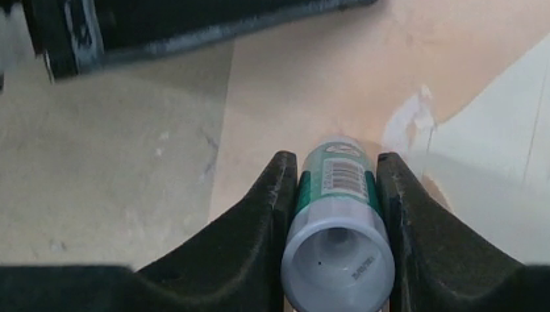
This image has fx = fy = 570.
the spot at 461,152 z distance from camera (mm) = 159
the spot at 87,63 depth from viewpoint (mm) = 109
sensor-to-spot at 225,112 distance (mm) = 173
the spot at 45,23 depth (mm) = 104
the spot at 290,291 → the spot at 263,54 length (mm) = 84
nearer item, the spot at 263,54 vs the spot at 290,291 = spot at 290,291
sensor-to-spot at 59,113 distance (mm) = 186
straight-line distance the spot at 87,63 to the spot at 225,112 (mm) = 68
